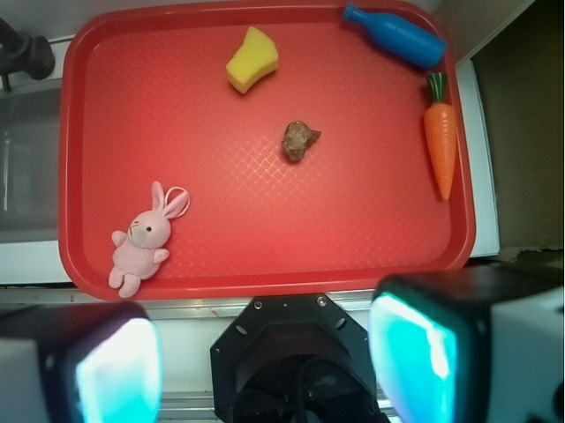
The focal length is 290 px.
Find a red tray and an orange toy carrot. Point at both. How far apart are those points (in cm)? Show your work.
Red tray: pixel (264, 237), depth ≈ 30.7 cm
Orange toy carrot: pixel (440, 145), depth ≈ 29.7 cm
Offset across the image ≈ 20.8 cm
Depth offset = 30.7 - 29.7 = 1.0 cm
Distance = √(offset across the image² + depth offset²) = √(20.8² + 1.0²) = 20.8 cm
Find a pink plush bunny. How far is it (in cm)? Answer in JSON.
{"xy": [145, 237], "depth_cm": 27.9}
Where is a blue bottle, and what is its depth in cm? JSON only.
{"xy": [396, 38], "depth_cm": 29.8}
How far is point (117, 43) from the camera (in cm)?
32.2
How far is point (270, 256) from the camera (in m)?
0.306
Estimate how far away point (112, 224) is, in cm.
30.7
